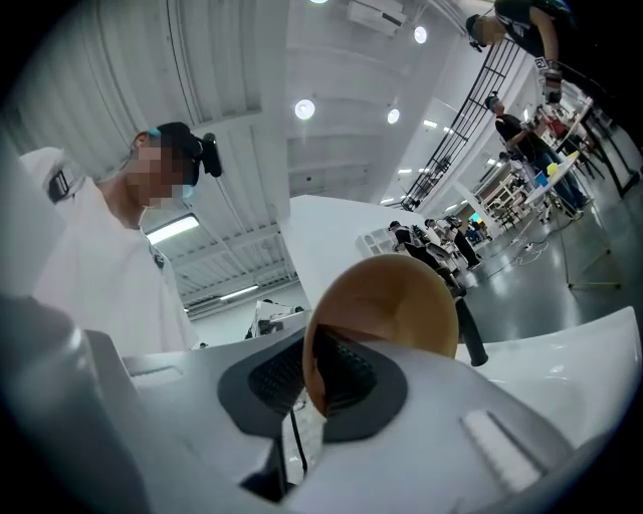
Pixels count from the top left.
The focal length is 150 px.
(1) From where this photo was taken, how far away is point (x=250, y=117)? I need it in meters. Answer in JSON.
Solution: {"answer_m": 1.079}
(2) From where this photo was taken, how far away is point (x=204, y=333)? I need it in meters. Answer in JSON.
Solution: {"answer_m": 3.789}
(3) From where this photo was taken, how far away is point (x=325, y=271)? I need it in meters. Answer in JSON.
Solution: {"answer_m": 2.837}
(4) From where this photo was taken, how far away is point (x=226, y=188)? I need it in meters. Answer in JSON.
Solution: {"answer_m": 1.818}
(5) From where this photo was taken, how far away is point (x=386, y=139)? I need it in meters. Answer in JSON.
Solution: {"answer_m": 5.007}
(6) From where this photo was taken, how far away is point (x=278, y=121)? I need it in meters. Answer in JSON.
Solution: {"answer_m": 1.177}
